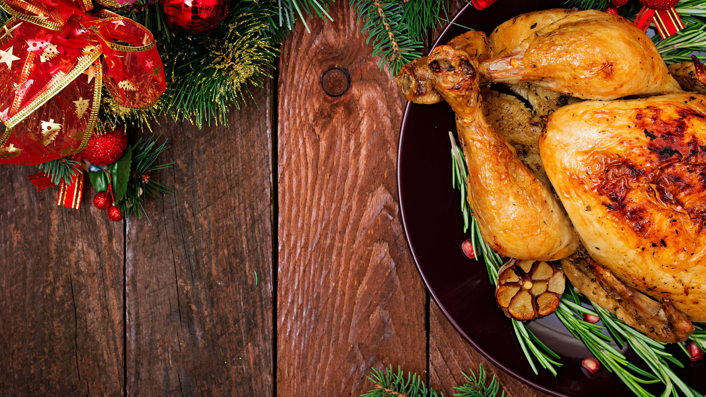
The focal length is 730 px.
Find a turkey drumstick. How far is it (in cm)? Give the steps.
Location: (499, 173)
Endpoints: (436, 47), (545, 260)
Apparent size = √((545 − 436)² + (260 − 47)²) = 239 px
Real size ≈ 14.5 cm
Distance = focal length × real size ÷ apparent size = 730 × 14.5 ÷ 239 = 44.3 cm
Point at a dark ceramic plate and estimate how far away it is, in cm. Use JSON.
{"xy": [469, 275], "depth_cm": 49.8}
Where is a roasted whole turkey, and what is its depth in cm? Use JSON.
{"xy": [622, 164], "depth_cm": 41.6}
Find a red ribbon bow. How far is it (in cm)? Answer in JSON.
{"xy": [57, 65], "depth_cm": 44.4}
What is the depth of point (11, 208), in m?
0.539
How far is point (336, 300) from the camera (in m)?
0.537
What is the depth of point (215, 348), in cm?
53.7
